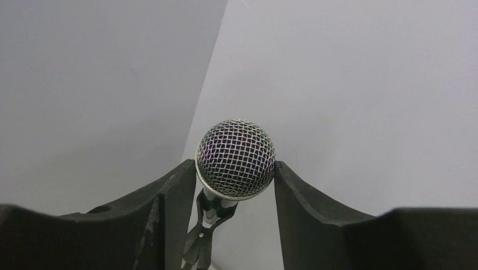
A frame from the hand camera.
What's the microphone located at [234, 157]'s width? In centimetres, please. 4.9 centimetres
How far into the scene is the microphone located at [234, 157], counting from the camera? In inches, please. 5.5 inches
